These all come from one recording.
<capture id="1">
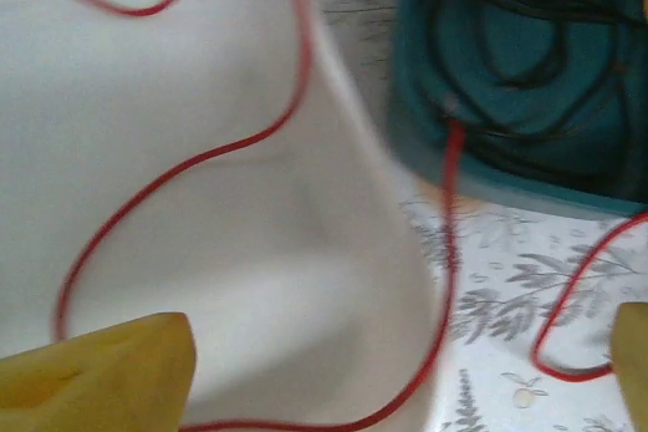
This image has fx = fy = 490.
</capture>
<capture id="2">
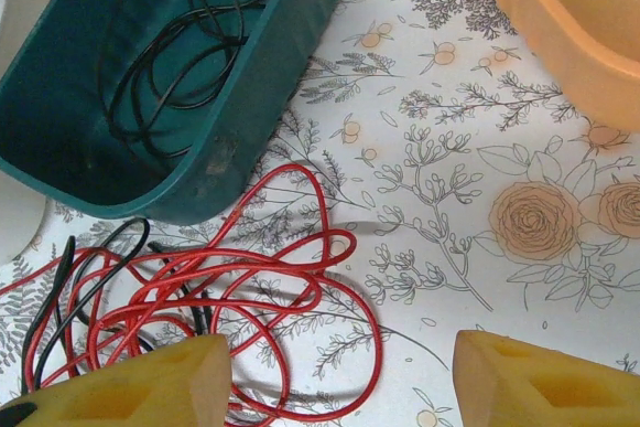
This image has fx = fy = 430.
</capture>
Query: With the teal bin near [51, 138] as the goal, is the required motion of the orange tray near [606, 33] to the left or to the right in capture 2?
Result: left
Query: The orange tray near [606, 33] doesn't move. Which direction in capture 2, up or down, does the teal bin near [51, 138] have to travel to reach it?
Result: up
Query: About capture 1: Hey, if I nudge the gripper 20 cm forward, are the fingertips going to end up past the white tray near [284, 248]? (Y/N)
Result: Y
